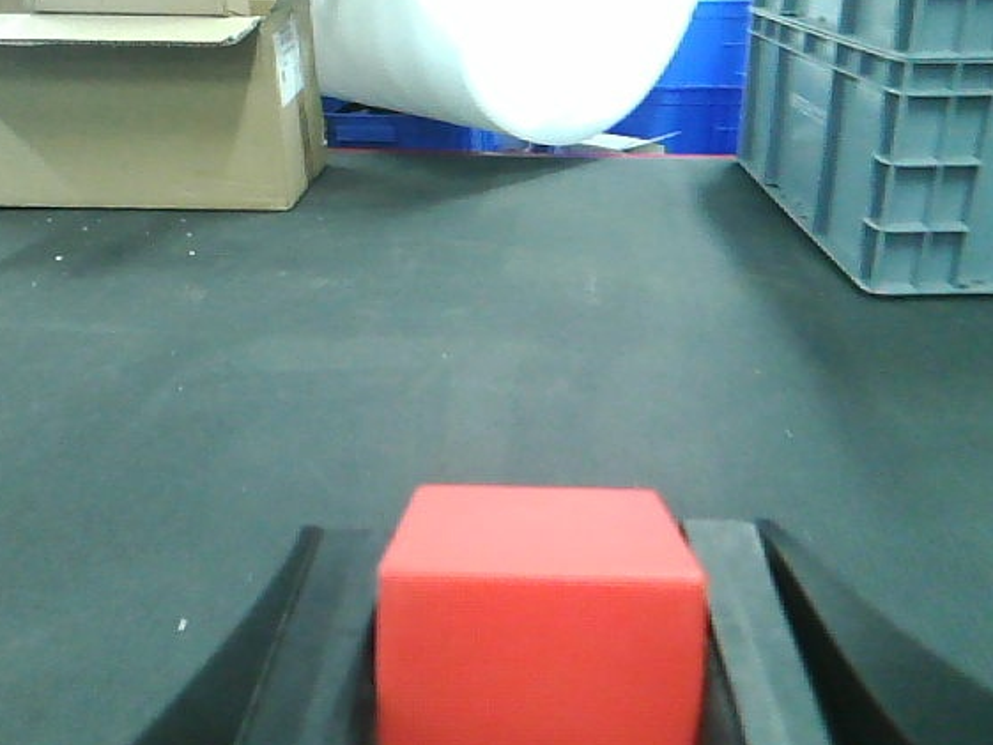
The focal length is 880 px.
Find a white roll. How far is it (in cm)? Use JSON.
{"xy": [508, 38], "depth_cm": 116.2}
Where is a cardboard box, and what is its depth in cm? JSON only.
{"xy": [126, 115], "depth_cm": 111.5}
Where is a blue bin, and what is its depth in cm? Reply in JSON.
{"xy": [692, 64], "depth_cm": 159.2}
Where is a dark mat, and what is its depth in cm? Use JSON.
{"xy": [528, 338], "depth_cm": 80.4}
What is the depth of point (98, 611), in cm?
48.5
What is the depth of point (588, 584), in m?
0.086
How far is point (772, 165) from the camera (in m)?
1.164
